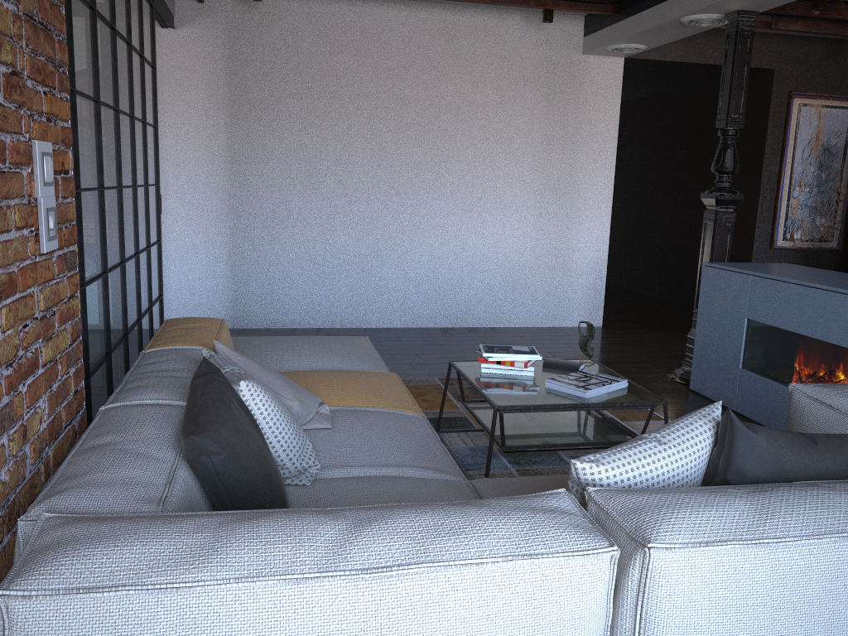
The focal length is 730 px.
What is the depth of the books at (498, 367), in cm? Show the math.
Opposite edges: (480, 367), (534, 368)
Real size ≈ 25.6 cm
Size in pixels = √((534 - 480)² + (368 - 367)²) = 54 px
Distance from the camera = focal length × real size / size in pixels = 730 × 25.6 / 54 = 346.1 cm
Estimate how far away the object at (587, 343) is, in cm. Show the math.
Opposite edges: (584, 320), (584, 361)
Real size ≈ 20.1 cm
Size in pixels = 361 - 320 = 41 px
Distance from the camera = focal length × real size / size in pixels = 730 × 20.1 / 41 = 357.9 cm
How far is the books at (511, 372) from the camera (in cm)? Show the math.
Opposite edges: (481, 370), (534, 372)
Real size ≈ 25.7 cm
Size in pixels = √((534 - 481)² + (372 - 370)²) = 53 px
Distance from the camera = focal length × real size / size in pixels = 730 × 25.7 / 53 = 354.0 cm
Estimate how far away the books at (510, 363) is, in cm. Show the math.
Opposite edges: (477, 361), (533, 366)
Real size ≈ 26.4 cm
Size in pixels = √((533 - 477)² + (366 - 361)²) = 56 px
Distance from the camera = focal length × real size / size in pixels = 730 × 26.4 / 56 = 344.1 cm
